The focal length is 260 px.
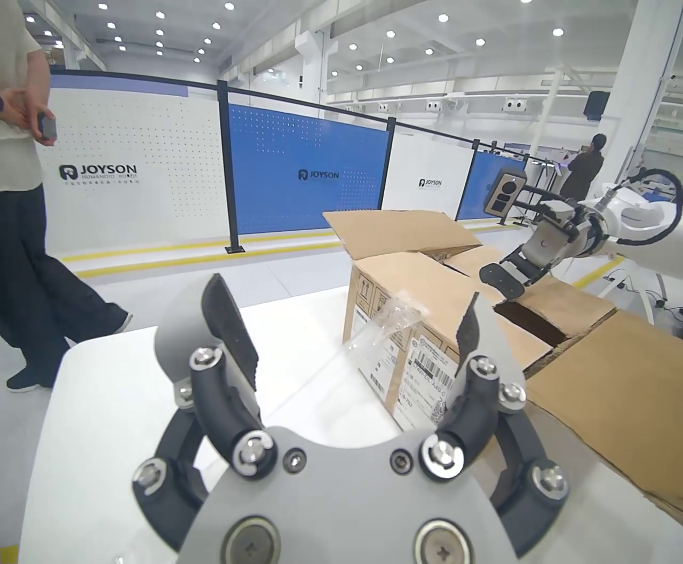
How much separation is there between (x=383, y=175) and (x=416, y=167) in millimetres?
454

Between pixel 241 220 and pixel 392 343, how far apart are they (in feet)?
6.72

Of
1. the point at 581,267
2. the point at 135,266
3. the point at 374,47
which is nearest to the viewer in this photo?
the point at 135,266

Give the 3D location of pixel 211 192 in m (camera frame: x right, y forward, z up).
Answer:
(-1.014, 1.859, 0.670)

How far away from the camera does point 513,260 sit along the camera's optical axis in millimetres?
335

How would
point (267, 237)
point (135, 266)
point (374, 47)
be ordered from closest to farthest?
point (135, 266) < point (267, 237) < point (374, 47)

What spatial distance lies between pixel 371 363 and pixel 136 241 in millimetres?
2137

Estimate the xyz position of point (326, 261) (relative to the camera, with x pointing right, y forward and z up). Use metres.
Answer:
(-0.172, 2.126, 0.177)

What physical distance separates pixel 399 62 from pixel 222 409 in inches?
296.77

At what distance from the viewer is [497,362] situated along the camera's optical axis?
0.09 m

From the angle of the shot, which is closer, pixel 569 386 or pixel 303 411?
pixel 569 386

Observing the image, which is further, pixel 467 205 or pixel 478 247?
pixel 467 205

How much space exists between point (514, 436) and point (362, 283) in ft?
0.89

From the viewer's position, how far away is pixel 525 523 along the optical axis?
5.3 cm

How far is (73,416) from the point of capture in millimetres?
278

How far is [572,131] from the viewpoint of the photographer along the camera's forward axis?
4.61m

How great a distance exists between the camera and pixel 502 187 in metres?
0.35

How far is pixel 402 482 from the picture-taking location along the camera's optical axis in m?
0.05

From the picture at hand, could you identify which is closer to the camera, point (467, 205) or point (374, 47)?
point (467, 205)

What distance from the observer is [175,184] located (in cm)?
171.6

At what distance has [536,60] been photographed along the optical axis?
15.438 feet

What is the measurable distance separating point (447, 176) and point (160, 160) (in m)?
2.86

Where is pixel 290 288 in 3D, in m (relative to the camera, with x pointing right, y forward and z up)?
(-0.376, 1.698, -0.040)
